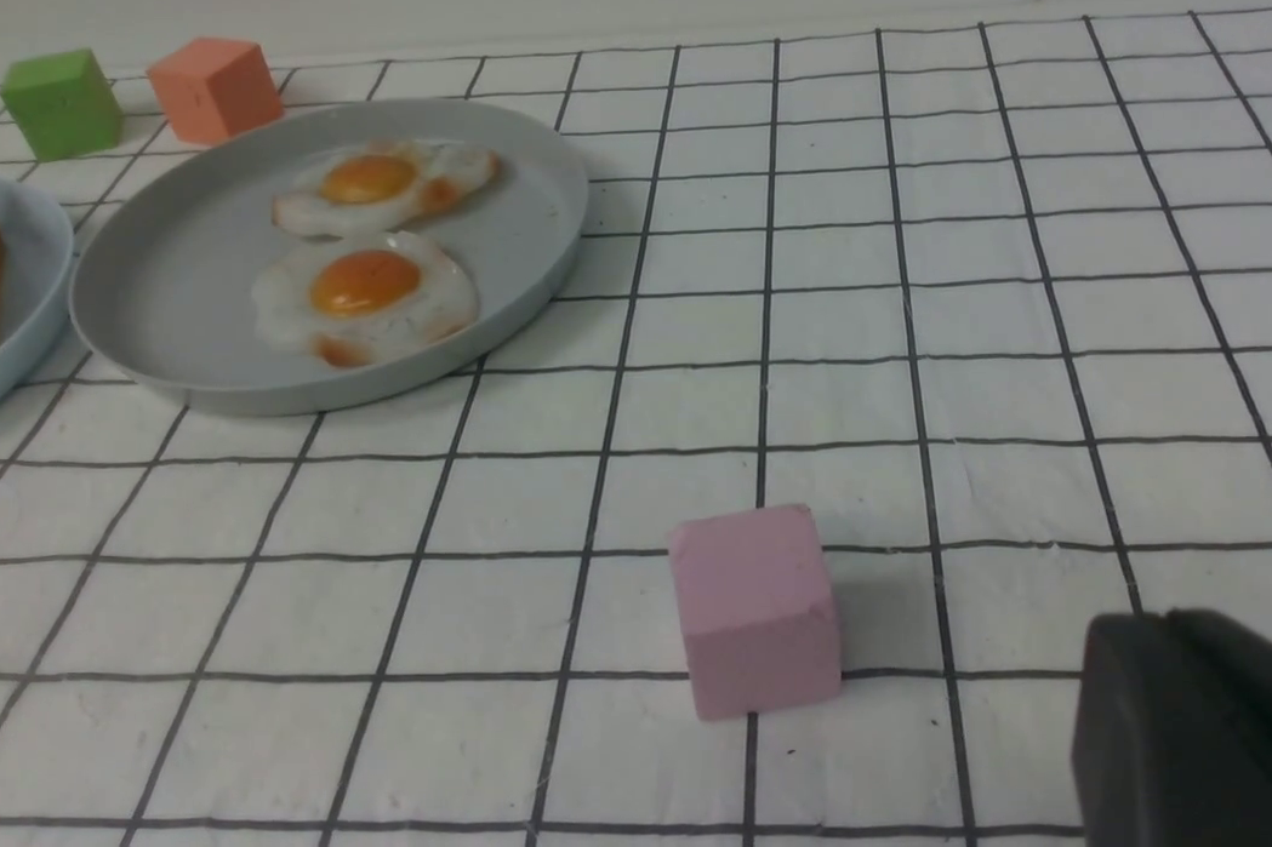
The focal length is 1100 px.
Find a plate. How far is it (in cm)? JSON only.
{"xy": [188, 242], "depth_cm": 43.5}
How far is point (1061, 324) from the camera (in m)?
0.36
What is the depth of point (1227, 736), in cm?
9.0
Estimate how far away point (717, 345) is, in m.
0.37
